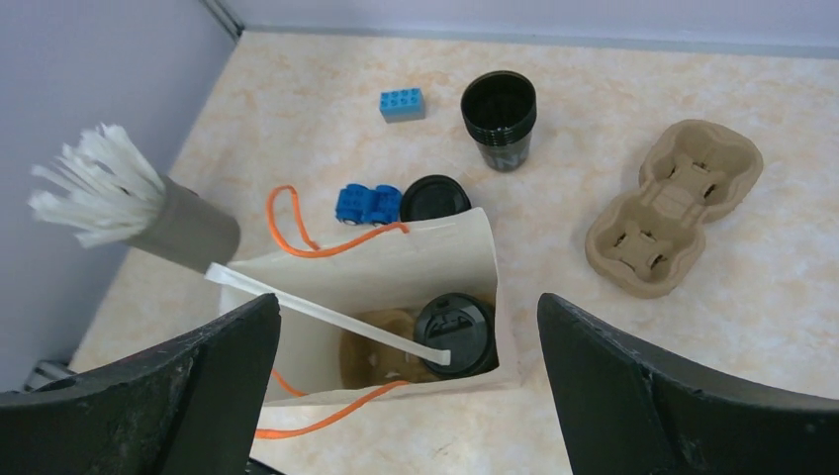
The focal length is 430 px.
gap between jaw tips and the white paper bag at (415, 266)?
A) 24.3 centimetres
B) 100.4 centimetres
C) 49.4 centimetres
Answer: A
